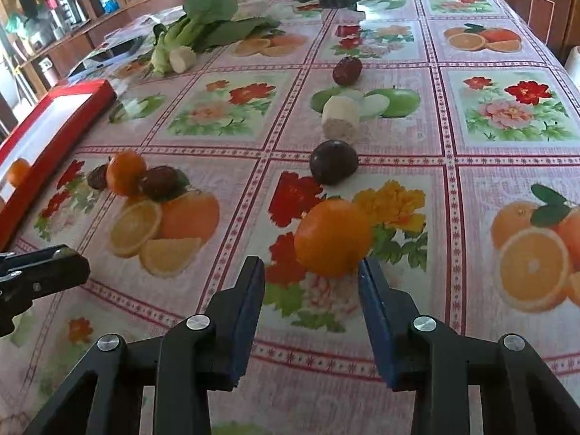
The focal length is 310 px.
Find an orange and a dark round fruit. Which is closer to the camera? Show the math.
Orange: pixel (333, 238), depth ≈ 13.3 cm
Dark round fruit: pixel (334, 161), depth ≈ 17.1 cm
Depths: 13.3 < 17.1
Closer to the camera: orange
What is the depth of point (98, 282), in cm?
16.1
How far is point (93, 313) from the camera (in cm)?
14.6
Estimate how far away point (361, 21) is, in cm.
34.2
